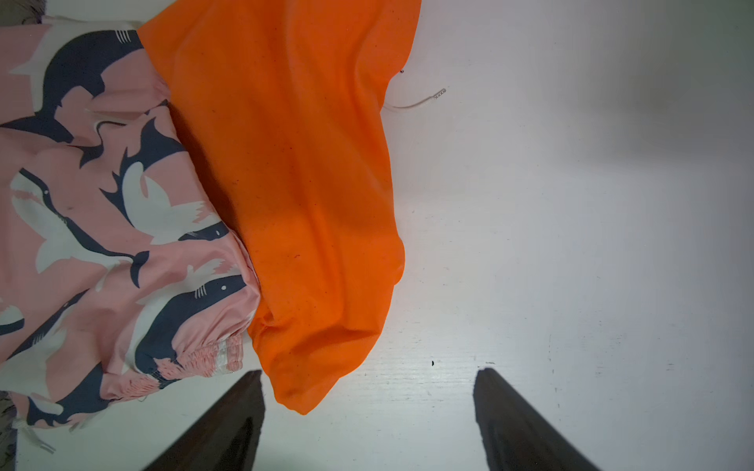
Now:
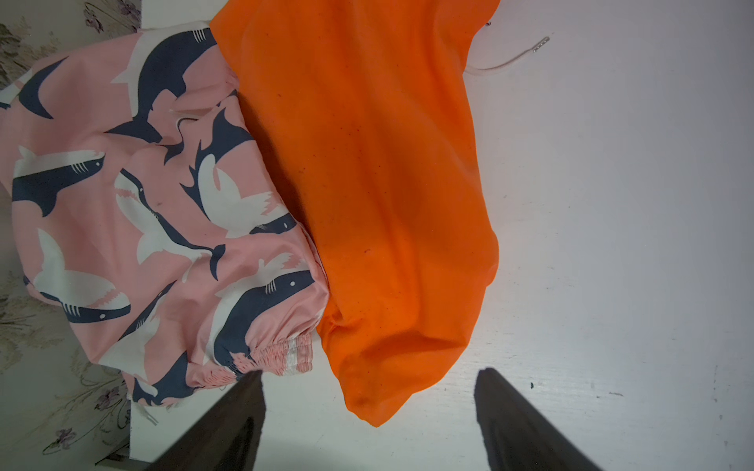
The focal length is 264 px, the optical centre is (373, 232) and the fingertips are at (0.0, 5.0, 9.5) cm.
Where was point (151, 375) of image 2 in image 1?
[55, 392]
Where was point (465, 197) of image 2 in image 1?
[378, 212]
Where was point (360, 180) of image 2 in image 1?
[291, 193]
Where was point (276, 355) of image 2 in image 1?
[205, 357]
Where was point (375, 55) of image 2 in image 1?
[305, 88]
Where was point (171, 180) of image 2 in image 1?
[88, 184]
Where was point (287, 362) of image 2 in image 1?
[216, 363]
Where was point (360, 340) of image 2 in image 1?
[290, 337]
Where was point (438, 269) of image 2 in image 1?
[358, 271]
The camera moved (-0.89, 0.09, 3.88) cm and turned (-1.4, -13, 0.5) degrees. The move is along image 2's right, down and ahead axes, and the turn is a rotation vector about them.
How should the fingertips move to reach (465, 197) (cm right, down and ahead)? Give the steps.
Match in image 1: (378, 212)
Lens distortion: small
With the camera's turn undone = (378, 212) rotated by (1.4, 13, -0.5) degrees = (439, 204)
Shift in x = 439 − 465 = -26 px
Pixels from centre = 439 − 373 = 66 px
Depth = (focal length × move right − pixels from centre × move ahead) ÷ shift = (264 × (-0.89) − 66 × 3.88) ÷ (-26) = (-234.96 − 256.08) ÷ (-26) = -491.04 ÷ (-26) = 18.9 cm
Right of the camera = (x − centre x) × depth ÷ focal length = (465 − 373) × 18.9 ÷ 264 = 6.6 cm
Down from the camera = (y − centre y) × depth ÷ focal length = (197 − 232) × 18.9 ÷ 264 = -2.5 cm
Offset = (right, down, depth) − fingertips = (6.6, -2.5, 18.9) − (0.0, 5.0, 9.5) = (6.6, -7.5, 9.4) cm
If I closed now, would that point be between the fingertips? no
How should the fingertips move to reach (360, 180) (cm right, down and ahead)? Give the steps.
Match in image 1: (291, 193)
Lens distortion: small
With the camera's turn undone = (291, 193) rotated by (1.4, 13, -0.5) degrees = (353, 189)
Shift in y = 189 − 180 = 9 px, too small to triangulate
Depth ≈ 23.2 cm
Right of the camera ≈ -1.2 cm
Down from the camera ≈ -4.3 cm
Offset = (right, down, depth) − fingertips = (-1.2, -4.3, 23.2) − (0.0, 5.0, 9.5) = (-1.2, -9.3, 13.7) cm
If I closed now, would that point be between the fingertips? no
